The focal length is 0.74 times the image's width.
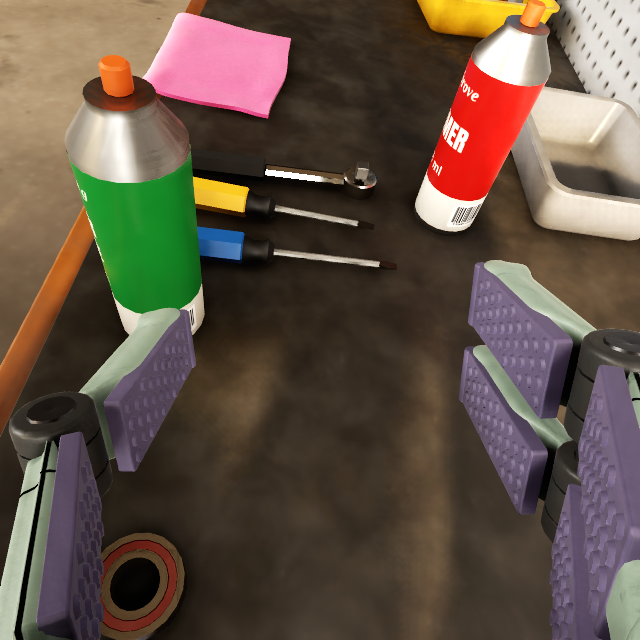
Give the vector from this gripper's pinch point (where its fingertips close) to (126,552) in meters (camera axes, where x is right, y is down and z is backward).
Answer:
(-0.111, 0.121, -0.141)

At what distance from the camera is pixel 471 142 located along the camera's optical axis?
16.22 inches

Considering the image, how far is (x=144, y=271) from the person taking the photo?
0.30m

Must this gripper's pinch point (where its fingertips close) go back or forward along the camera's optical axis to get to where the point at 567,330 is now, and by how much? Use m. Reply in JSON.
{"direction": "back", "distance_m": 0.035}

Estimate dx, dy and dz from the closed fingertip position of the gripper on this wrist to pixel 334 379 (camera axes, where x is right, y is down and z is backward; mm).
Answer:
(9, 37, -248)

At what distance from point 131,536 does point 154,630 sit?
0.05 m

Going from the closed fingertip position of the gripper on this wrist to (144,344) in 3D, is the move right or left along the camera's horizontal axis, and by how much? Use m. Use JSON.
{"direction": "left", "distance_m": 0.045}

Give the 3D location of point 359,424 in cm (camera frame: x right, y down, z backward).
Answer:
(2.9, 7.8, -35.8)

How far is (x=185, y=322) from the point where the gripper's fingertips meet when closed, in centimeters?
4.2

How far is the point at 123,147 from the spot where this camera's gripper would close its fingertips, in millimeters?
173

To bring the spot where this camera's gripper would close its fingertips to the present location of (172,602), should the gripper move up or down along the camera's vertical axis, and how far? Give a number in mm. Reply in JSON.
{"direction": "down", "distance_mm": 142}

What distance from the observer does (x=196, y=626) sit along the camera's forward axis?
10.68 inches

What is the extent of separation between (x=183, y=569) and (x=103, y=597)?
4.2 cm

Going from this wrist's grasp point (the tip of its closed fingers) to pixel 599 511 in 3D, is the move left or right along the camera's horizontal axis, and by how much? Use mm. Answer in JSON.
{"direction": "right", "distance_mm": 33}

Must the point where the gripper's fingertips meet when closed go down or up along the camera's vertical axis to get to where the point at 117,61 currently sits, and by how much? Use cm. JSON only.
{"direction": "up", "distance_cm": 13.1}

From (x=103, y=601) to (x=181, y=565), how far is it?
1.64 inches

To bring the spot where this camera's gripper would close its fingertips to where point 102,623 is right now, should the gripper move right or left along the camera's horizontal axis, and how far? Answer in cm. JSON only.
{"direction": "left", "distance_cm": 11.5}

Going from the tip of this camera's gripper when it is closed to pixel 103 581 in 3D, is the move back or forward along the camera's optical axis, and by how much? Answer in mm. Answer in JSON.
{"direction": "forward", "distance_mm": 130}

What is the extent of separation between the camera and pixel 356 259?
43.7cm

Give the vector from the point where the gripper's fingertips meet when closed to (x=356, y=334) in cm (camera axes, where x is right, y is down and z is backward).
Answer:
(2.8, 0.2, -27.6)
